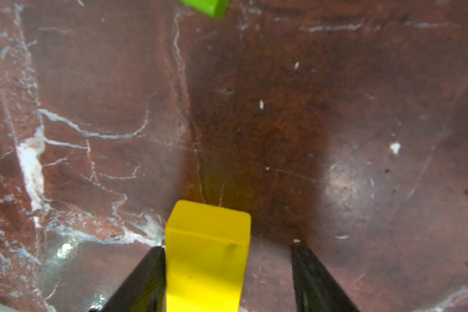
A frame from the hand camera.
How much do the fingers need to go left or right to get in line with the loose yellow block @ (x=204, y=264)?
0.9 centimeters to the left
